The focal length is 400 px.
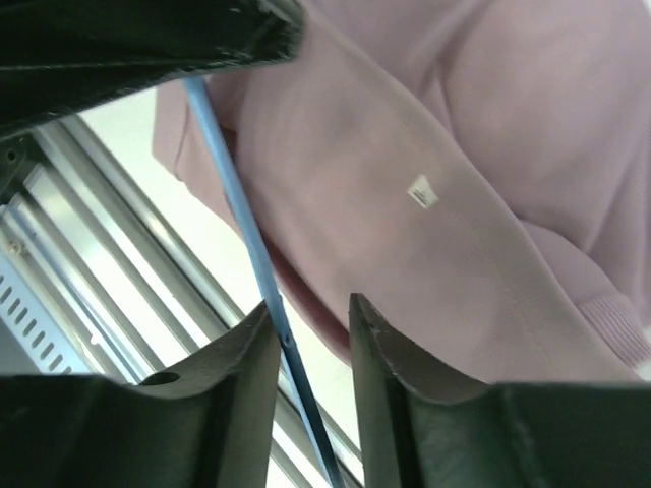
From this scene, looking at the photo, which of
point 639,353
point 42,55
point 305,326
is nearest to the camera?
point 42,55

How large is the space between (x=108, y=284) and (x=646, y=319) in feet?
0.985

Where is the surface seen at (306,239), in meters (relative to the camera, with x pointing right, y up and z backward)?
(-0.009, 0.004, -0.201)

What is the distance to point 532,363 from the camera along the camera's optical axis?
5.87 inches

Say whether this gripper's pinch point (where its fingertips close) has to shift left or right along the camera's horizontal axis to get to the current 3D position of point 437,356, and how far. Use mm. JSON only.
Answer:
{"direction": "right", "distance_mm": 54}

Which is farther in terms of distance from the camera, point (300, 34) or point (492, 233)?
point (492, 233)

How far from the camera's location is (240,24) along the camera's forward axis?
3.15 inches

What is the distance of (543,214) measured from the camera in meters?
0.162

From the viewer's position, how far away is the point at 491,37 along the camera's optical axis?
16.1cm

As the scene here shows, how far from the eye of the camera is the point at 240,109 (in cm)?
19.8

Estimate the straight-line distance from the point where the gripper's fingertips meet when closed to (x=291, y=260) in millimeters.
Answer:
63

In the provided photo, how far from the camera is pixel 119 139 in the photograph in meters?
0.255

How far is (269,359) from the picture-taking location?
3.69 inches

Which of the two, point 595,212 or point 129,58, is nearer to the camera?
point 129,58

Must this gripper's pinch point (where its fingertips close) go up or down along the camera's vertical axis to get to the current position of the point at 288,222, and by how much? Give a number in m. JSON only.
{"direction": "up", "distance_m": 0.033}

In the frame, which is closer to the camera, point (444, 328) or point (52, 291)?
point (444, 328)

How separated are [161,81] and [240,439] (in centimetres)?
7.3

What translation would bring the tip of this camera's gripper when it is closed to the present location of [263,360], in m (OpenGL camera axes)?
(-0.010, -0.004, 0.063)

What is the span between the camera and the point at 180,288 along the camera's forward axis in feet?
0.835

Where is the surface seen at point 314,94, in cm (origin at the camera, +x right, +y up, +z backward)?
(-0.5, 7.1, -18.3)

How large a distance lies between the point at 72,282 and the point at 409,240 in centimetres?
23.7

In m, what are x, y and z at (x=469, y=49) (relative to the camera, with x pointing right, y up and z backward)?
(0.061, 0.084, -0.167)

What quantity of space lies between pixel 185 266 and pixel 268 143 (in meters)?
0.104

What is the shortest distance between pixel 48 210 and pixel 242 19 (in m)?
0.267

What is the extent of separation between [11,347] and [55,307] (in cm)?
5.5

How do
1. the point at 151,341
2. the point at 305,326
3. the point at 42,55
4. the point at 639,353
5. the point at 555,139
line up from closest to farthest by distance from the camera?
the point at 42,55 → the point at 639,353 → the point at 555,139 → the point at 305,326 → the point at 151,341

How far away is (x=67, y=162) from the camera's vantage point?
26.9 cm
